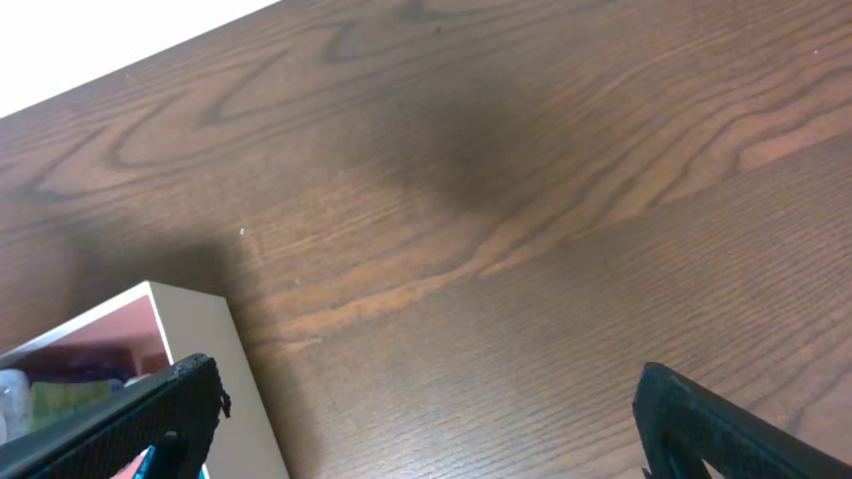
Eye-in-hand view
| distance from fingertips to the box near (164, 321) | 250mm |
